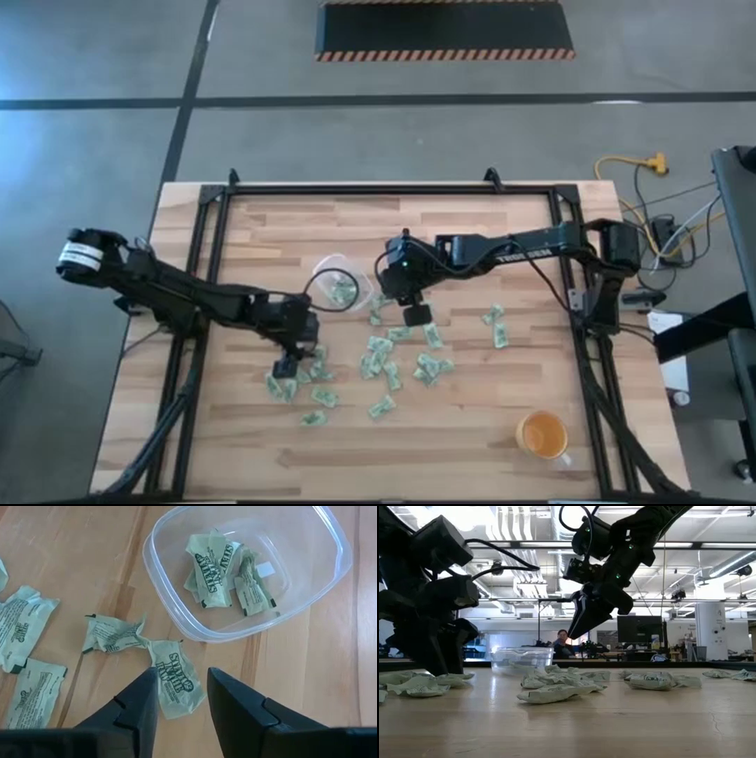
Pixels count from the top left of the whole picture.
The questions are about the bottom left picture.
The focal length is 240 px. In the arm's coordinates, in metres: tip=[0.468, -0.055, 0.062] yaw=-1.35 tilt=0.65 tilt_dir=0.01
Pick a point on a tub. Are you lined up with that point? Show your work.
Tub: pixel (248, 570)
Where the gripper would land if lowered straight down: (165, 691)
Error right in the picture ≈ 0.067 m
Error up in the picture ≈ 0.096 m
Picture right, in the arm's axes = (cos(yaw), sin(yaw)) = (cos(-1.35), sin(-1.35)) = (0.219, -0.976)
Picture up, in the arm's axes = (-sin(yaw), cos(yaw)) = (0.976, 0.219)
Move = error right · picture right + error up · picture up = 0.067 · (0.219, -0.976) + 0.096 · (0.976, 0.219) = (0.108, -0.044) m
Target = tip + move = (0.468, -0.055) + (0.108, -0.044) = (0.576, -0.099) m
Distance to move = √(0.108² + (-0.044)²) = 0.117 m
Lined up (within 0.02 m)? 0.117 ≥ 0.02, so no
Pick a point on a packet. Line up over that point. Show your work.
Packet: pixel (178, 681)
Where the gripper would land if lowered straight down: (165, 691)
Error right in the picture ≈ 0.009 m
Error up in the picture ≈ 0.006 m
Picture right, in the arm's axes = (cos(yaw), sin(yaw)) = (cos(-1.35), sin(-1.35)) = (0.219, -0.976)
Picture up, in the arm's axes = (-sin(yaw), cos(yaw)) = (0.976, 0.219)
Move = error right · picture right + error up · picture up = 0.009 · (0.219, -0.976) + 0.006 · (0.976, 0.219) = (0.008, -0.007) m
Target = tip + move = (0.468, -0.055) + (0.008, -0.007) = (0.476, -0.062) m
Distance to move = √(0.008² + (-0.007)²) = 0.011 m
Lined up already (within 0.02 m)? 0.011 < 0.02, so yes
